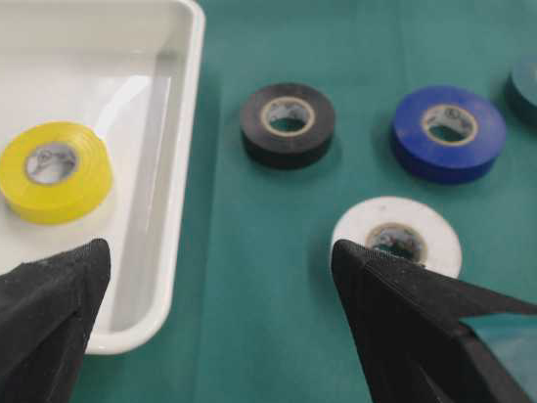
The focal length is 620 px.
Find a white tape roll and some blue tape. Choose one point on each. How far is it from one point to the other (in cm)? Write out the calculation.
White tape roll: at (396, 225), depth ≈ 38.7 cm
Blue tape: at (431, 158), depth ≈ 41.3 cm
Difference across the image ≈ 5.4 cm
Depth difference = 41.3 - 38.7 = 2.6 cm
Straight-line distance = √(difference across the image² + depth difference²) = √(5.4² + 2.6²) = 6.0 cm
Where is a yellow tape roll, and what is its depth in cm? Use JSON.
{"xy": [53, 171], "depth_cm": 43.4}
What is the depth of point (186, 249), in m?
0.404
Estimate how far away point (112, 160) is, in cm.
44.6
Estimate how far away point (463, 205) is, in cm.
41.3
